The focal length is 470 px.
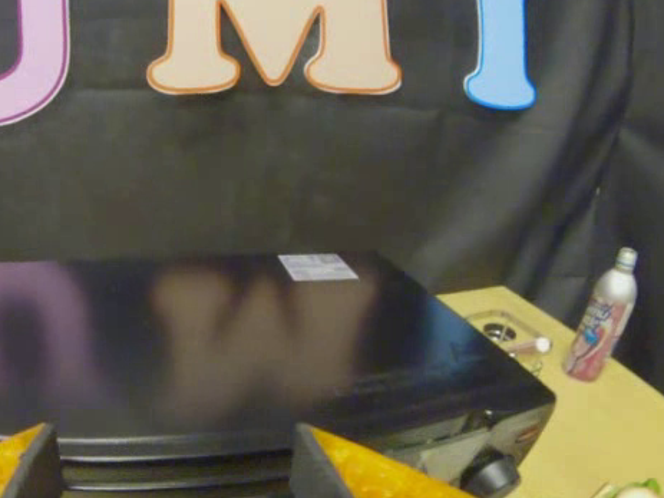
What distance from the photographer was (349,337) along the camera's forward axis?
0.784ft

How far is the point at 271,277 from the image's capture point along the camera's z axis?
30.5 centimetres

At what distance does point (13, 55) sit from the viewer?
43.6 centimetres

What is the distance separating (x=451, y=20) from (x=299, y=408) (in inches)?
28.05

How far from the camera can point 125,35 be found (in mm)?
482

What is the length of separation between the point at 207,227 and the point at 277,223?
102 millimetres

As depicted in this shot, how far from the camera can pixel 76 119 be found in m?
0.500

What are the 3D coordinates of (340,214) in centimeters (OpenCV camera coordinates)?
(1.4, -5.8, 70.7)

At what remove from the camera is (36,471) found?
9.7 centimetres

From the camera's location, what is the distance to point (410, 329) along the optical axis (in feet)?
0.841

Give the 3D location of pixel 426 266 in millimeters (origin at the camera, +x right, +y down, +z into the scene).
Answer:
(169, 33, 818)

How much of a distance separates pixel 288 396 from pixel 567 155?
2.963 feet

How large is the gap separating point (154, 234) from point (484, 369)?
503 mm

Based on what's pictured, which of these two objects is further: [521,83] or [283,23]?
[521,83]

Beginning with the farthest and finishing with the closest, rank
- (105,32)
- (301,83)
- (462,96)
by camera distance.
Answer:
(462,96) > (301,83) > (105,32)

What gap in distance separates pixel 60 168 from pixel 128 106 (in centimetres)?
12.7

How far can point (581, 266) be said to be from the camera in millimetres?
1035

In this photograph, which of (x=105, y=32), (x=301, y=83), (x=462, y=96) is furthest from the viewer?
(x=462, y=96)

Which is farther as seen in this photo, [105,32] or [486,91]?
[486,91]

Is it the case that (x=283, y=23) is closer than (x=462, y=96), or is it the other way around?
(x=283, y=23)

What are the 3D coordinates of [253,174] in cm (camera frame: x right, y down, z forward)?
(-10.4, -11.6, 62.6)

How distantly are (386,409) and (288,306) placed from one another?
103mm

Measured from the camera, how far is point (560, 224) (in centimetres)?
94.5
